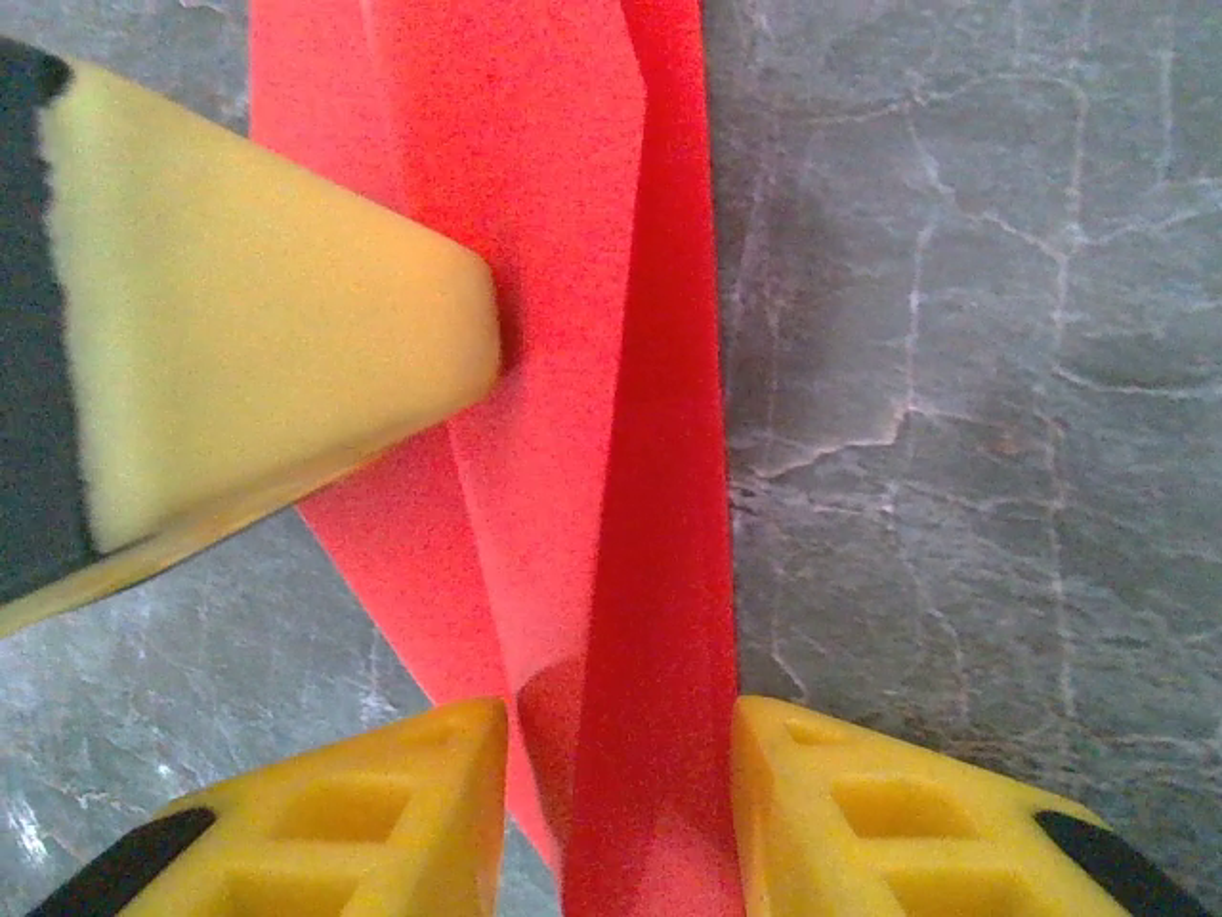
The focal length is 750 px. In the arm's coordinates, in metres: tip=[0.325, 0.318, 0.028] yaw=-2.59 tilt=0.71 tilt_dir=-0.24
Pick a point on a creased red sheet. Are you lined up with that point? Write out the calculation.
Creased red sheet: pixel (537, 553)
Going straight down, the gripper lands at: (629, 728)
Offset right in the image ~ -0.012 m
Offset up in the image ~ 0.022 m
Image right, in the arm's axes = (cos(yaw), sin(yaw)) = (cos(-2.59), sin(-2.59)) = (-0.852, -0.524)
Image up, in the arm's axes = (-sin(yaw), cos(yaw)) = (0.524, -0.852)
Move = offset right * image right + offset up * image up = -0.012 * (-0.852, -0.524) + 0.022 * (0.524, -0.852) = (0.022, -0.012) m
Goal = tip + move = (0.325, 0.318) + (0.022, -0.012) = (0.347, 0.306) m
Length of the move = sqrt(0.022**2 + (-0.012)**2) = 0.025 m
Lined up (within 0.02 m)? 0.025 >= 0.02, so no
